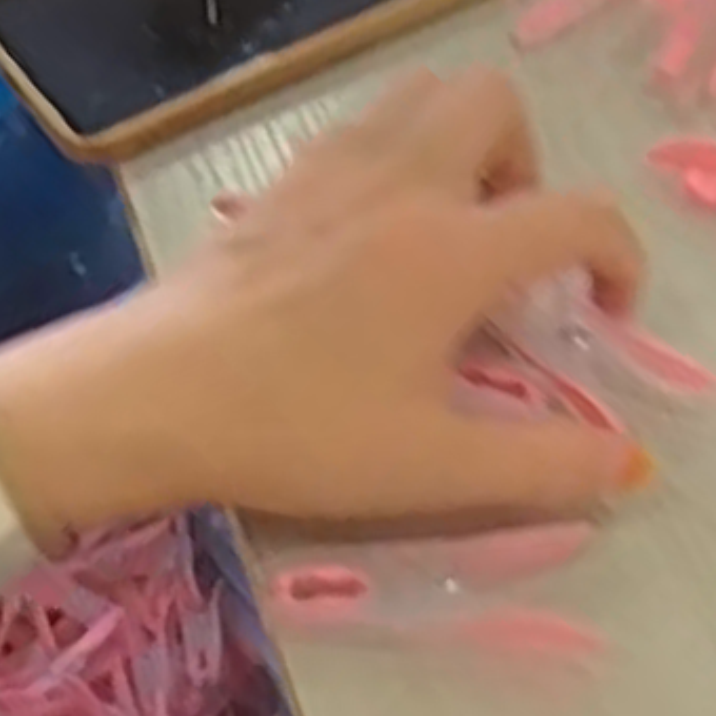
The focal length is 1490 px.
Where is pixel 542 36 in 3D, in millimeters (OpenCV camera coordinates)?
(57, -99, 478)

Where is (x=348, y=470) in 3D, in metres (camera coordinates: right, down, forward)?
(-0.002, 0.026, 0.342)

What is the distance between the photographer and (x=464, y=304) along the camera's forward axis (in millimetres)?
347

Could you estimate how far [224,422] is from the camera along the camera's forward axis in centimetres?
33.3

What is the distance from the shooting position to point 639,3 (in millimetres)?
474

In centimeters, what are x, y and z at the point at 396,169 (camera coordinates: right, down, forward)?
(0.9, -4.5, 36.6)

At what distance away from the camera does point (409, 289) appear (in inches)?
13.49

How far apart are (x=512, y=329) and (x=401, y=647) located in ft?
0.311

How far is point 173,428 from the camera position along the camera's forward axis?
1.082 ft

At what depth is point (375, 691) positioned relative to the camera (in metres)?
0.341

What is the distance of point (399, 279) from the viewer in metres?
0.342

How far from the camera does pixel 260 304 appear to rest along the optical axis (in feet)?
1.111

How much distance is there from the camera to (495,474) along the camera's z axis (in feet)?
1.152
